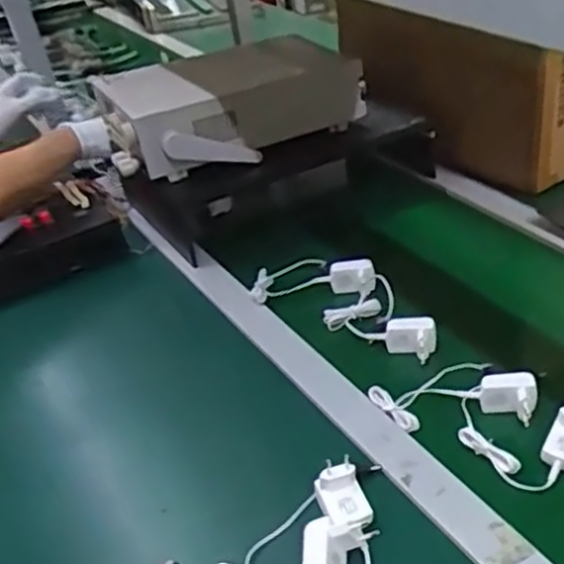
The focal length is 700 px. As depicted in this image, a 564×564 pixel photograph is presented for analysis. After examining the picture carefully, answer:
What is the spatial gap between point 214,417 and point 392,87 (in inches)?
24.72

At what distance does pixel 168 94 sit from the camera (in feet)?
3.554

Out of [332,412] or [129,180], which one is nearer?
[332,412]

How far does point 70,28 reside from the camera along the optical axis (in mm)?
2208

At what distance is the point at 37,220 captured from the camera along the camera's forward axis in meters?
1.095

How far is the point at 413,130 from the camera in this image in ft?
3.626

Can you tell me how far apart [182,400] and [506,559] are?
60.7cm

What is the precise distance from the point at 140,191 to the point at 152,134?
9.0 centimetres

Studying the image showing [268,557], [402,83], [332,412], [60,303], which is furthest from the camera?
[402,83]

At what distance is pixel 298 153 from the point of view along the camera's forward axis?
112.1 centimetres

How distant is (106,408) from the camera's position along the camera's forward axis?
1061mm

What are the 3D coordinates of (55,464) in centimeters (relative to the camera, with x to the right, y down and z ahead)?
(-32.9, 27.2, 107.2)

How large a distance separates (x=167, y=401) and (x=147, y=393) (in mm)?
30

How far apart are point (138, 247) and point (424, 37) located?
53.1 cm

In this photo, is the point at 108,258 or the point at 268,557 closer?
the point at 268,557

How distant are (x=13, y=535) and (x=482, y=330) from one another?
2.501 feet

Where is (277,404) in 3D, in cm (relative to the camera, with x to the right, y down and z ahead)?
(-0.7, 18.5, 106.3)

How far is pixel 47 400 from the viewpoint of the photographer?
3.445 ft

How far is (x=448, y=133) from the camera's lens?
1.163 metres

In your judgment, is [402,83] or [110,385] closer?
[110,385]

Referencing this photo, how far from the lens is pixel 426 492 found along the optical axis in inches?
25.54

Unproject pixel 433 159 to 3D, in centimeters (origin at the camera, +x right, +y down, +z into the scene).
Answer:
(25.3, -20.0, 118.0)

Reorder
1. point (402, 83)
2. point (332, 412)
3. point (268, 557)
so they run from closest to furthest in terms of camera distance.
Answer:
point (268, 557), point (332, 412), point (402, 83)
